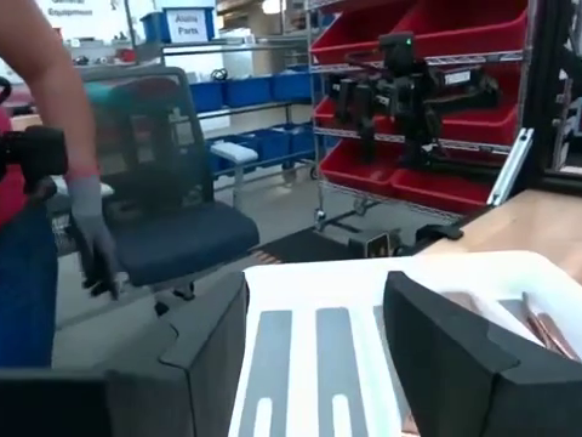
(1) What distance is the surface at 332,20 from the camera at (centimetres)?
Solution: Around 228.1 cm.
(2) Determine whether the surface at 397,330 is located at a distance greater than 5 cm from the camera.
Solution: yes
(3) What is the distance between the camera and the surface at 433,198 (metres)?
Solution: Looks like 1.851 m.
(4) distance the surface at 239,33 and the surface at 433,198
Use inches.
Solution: I'd say 83.1 in.
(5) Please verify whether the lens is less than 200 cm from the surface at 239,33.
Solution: no
